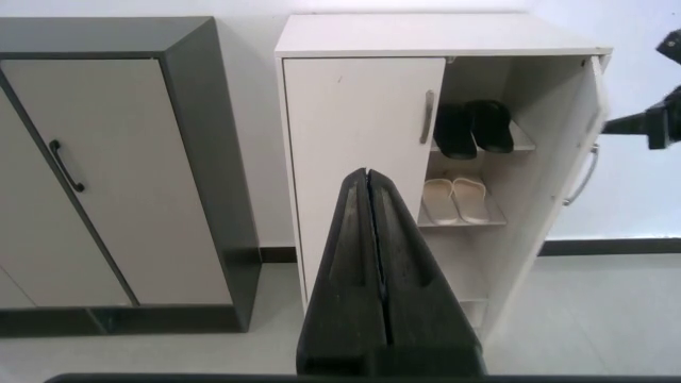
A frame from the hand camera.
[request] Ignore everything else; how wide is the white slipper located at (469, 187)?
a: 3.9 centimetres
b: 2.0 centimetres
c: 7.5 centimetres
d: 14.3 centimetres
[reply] c: 7.5 centimetres
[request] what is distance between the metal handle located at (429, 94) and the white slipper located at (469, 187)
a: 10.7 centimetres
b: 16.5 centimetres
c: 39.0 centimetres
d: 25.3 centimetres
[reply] c: 39.0 centimetres
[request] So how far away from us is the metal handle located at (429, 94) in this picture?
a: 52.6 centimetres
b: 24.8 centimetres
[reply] a: 52.6 centimetres
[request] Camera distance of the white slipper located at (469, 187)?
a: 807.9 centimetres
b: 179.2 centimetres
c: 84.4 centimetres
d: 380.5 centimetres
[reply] c: 84.4 centimetres
